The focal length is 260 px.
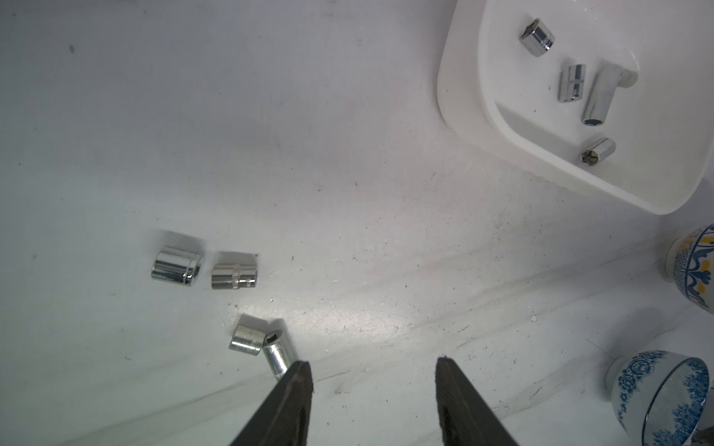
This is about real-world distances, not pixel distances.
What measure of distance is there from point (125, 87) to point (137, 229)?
7.6 centimetres

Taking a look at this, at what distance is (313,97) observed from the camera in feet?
0.575

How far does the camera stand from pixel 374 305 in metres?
0.216

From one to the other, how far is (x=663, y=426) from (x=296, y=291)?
40.7cm

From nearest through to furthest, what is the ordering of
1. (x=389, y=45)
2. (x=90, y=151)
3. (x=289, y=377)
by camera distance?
(x=289, y=377) → (x=90, y=151) → (x=389, y=45)

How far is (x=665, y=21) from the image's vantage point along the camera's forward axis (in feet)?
0.698

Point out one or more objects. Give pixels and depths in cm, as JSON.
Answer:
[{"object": "bowls", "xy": [637, 386], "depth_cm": 28.5}, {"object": "sockets", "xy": [178, 266], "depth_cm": 15.8}]

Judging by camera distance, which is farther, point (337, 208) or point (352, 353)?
point (352, 353)

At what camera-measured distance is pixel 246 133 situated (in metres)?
0.168

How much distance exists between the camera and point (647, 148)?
0.244 meters

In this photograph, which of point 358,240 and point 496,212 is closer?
point 358,240

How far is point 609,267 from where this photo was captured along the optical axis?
29.8cm

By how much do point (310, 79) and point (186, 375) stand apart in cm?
21.1

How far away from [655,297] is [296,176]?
1.613 ft

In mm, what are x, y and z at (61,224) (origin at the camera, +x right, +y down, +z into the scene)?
(-168, 1, 149)

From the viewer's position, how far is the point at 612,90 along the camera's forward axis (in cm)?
23.2

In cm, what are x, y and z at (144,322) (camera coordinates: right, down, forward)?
(-13.8, 6.0, 17.0)

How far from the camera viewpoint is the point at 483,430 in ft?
0.195
